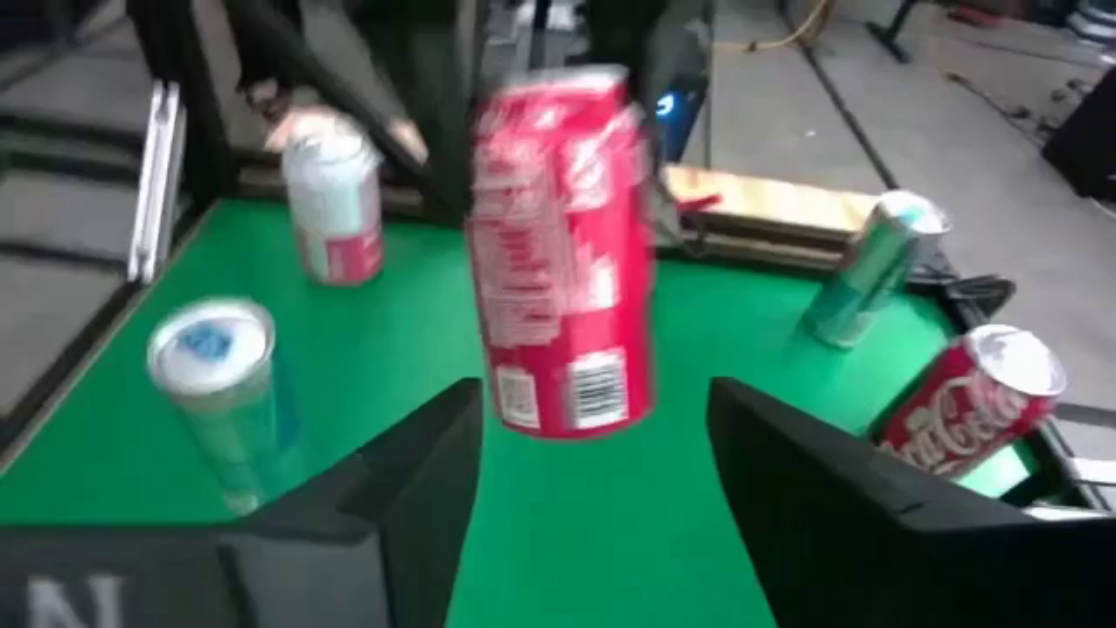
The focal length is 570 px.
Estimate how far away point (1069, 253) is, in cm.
226.6
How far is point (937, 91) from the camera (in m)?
3.309
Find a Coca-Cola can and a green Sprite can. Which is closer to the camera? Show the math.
Coca-Cola can: pixel (979, 398), depth ≈ 33.7 cm
Green Sprite can: pixel (909, 224), depth ≈ 42.0 cm
Comparison: 33.7 < 42.0
Answer: Coca-Cola can
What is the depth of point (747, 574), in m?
0.351
